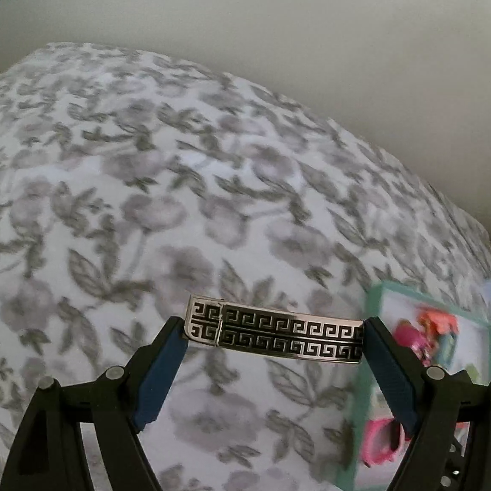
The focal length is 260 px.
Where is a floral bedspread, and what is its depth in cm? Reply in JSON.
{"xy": [104, 184], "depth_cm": 23.5}
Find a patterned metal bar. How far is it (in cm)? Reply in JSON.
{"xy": [215, 322], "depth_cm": 10.3}
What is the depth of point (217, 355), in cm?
20.7
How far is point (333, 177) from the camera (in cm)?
35.2
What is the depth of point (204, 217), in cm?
26.0
